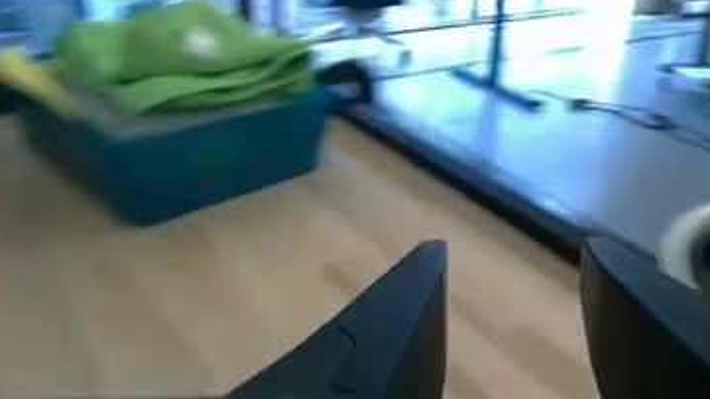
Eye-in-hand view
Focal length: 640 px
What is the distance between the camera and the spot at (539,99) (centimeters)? 325.6 cm.
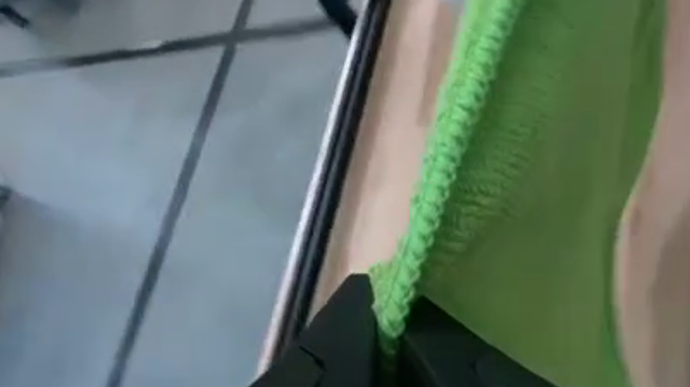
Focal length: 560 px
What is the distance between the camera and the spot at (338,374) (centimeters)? 6.6 cm.
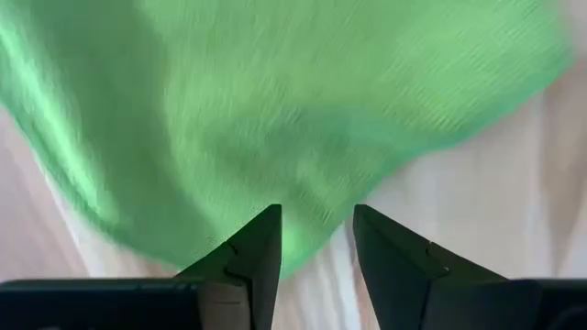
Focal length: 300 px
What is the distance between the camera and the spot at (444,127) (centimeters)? 12.8 cm.
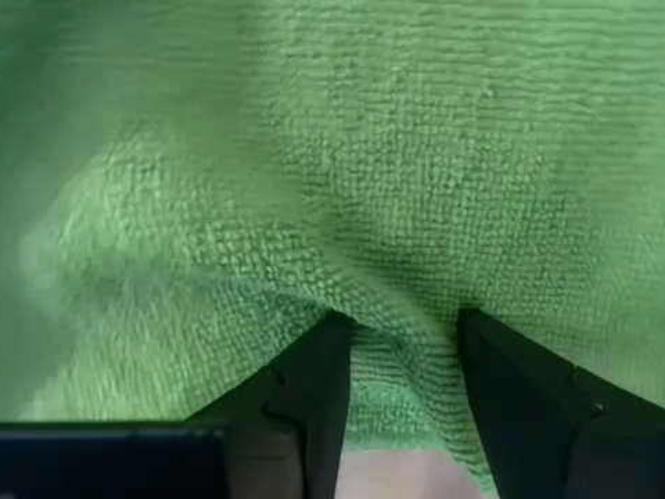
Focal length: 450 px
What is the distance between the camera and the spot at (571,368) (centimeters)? 7.0 cm.
